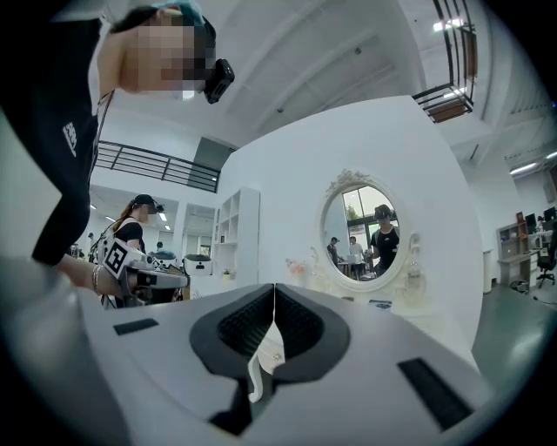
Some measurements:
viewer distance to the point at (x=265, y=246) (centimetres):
134
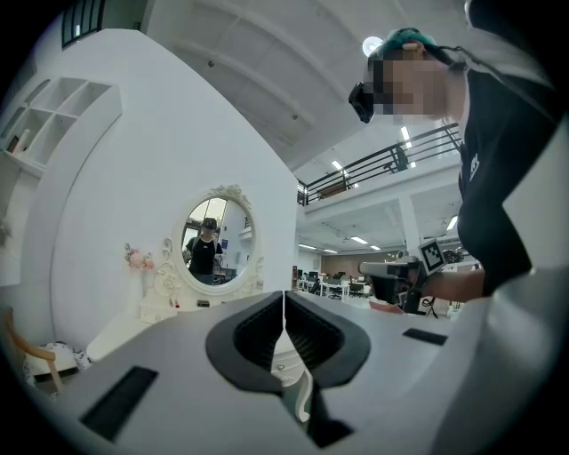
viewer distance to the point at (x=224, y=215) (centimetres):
86
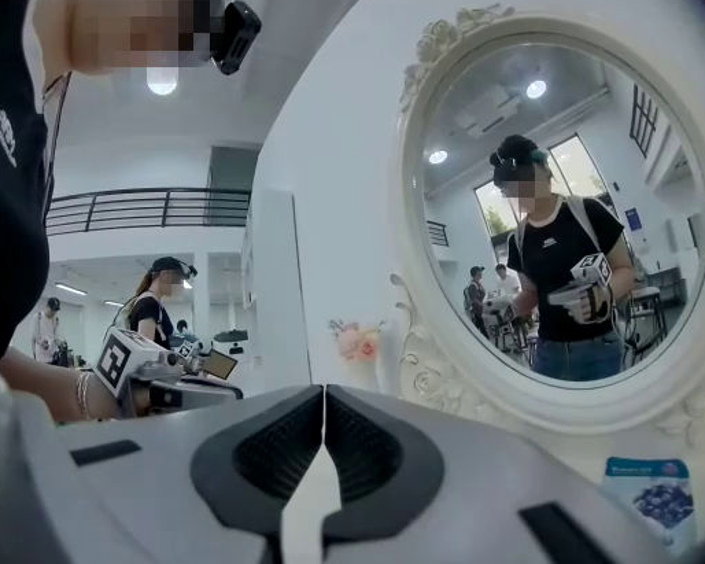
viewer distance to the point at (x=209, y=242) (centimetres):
291
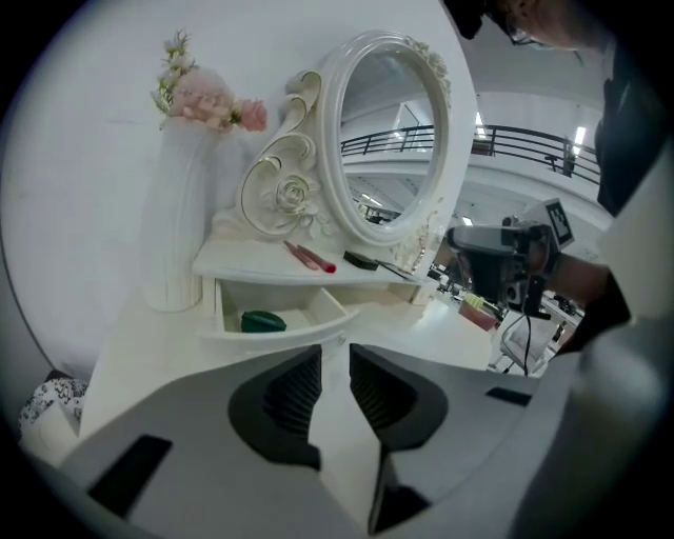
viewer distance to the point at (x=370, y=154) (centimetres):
372
